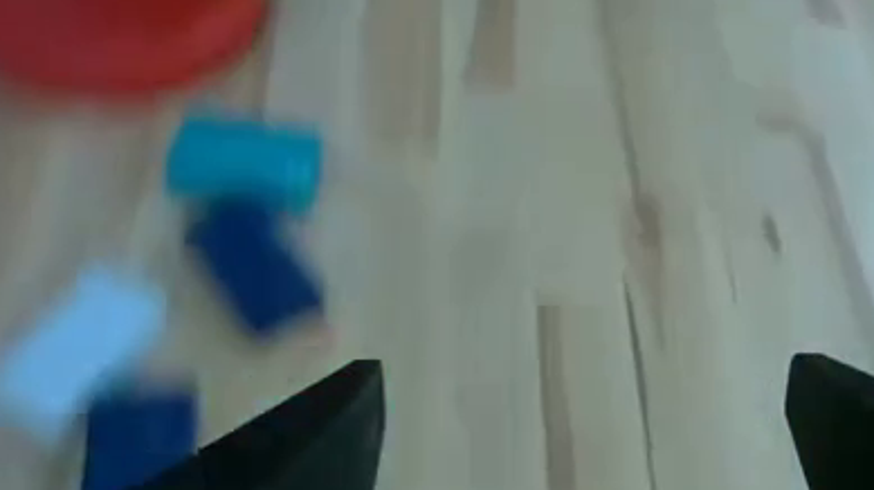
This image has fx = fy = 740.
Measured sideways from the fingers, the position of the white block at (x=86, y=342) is seven inches left.
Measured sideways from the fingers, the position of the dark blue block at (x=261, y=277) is five inches left.
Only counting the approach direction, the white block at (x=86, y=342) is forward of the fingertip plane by six inches.
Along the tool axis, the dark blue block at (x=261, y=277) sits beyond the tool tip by seven inches.
